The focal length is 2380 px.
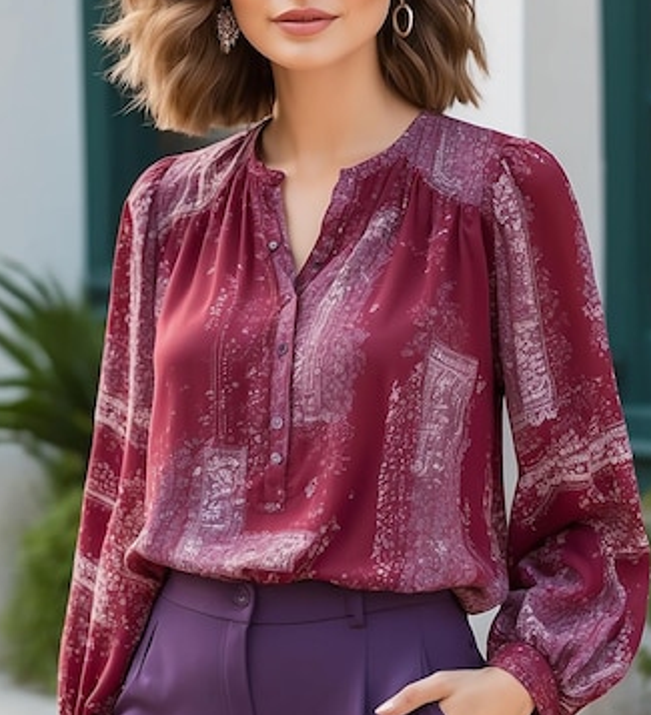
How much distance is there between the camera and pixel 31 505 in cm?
649

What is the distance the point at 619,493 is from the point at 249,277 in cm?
40

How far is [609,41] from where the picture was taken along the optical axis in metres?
5.27

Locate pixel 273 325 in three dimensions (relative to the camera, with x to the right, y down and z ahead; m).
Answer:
(-0.05, -0.03, 2.19)

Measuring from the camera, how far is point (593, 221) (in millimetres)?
5123

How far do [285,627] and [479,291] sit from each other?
35 centimetres

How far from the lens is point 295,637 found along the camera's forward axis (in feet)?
6.96

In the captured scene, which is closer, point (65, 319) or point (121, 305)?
point (121, 305)

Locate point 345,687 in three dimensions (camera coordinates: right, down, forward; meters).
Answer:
(0.02, 0.29, 2.10)

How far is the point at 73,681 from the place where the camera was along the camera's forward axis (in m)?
2.34

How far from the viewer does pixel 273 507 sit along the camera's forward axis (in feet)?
7.12

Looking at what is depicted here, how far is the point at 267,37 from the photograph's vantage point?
2.27m

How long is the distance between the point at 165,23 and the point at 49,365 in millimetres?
3899

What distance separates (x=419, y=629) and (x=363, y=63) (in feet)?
1.83

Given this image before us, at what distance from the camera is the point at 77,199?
6628 mm

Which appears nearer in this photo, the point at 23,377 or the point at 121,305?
the point at 121,305

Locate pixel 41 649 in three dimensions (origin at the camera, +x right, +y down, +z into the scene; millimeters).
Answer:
(-723, 743, 6040)

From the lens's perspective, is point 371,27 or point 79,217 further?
point 79,217

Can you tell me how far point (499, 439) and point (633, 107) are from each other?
124 inches

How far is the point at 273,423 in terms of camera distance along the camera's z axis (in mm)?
2173

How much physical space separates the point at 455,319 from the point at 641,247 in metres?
3.26
